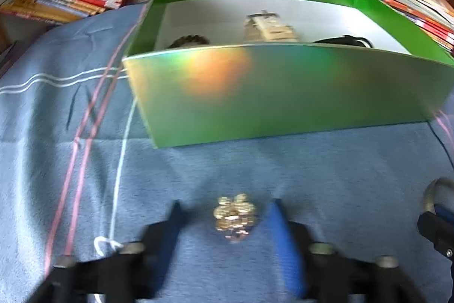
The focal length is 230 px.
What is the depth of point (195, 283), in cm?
10.3
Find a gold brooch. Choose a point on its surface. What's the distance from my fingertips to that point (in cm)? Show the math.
Where the fingertips would meet: at (224, 206), depth: about 13.1 cm
Gold brooch: at (234, 216), depth: about 11.4 cm
Forward = object depth - fingertip depth = 11.4 - 13.1 = -1.7 cm
Right of the fingertips: about 0.5 cm
Down from the fingertips: about 0.1 cm
Total distance = sqrt(forward^2 + right^2 + down^2) = sqrt((-1.7)^2 + 0.5^2 + 0.1^2) = 1.8 cm
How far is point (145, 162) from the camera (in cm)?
14.8
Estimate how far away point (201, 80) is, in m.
0.11
